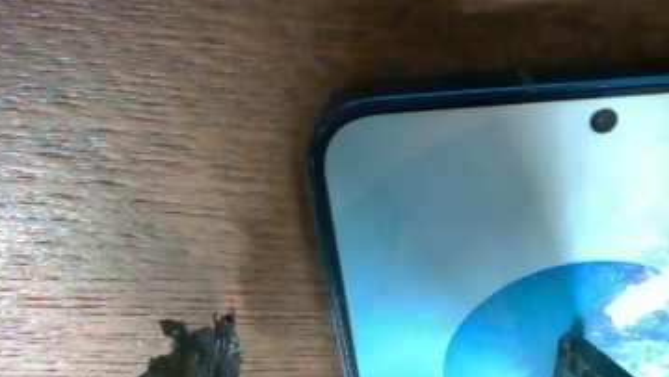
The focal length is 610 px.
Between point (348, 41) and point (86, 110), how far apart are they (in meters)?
0.038

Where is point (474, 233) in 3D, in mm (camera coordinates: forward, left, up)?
(85, -20, -6)

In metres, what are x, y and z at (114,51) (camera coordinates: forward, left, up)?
(0.081, 0.028, 0.018)

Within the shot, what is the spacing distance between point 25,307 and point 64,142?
3.5 centimetres

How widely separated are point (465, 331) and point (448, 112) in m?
0.039

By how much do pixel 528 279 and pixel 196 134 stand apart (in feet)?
0.173

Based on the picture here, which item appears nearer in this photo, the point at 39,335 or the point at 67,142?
the point at 67,142

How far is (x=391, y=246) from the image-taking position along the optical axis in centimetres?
8.7

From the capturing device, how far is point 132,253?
0.100 metres

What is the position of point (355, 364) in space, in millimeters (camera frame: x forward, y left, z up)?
(101, -4, -29)

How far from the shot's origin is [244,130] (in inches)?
3.39

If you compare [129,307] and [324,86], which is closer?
[324,86]

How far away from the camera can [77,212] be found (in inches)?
3.78

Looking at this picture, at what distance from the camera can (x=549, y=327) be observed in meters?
0.093

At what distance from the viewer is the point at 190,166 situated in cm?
9.0

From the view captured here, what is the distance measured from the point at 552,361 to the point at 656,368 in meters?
0.018

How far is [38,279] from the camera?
0.104 metres

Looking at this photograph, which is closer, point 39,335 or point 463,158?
point 463,158

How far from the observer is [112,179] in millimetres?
92

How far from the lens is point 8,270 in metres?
0.103
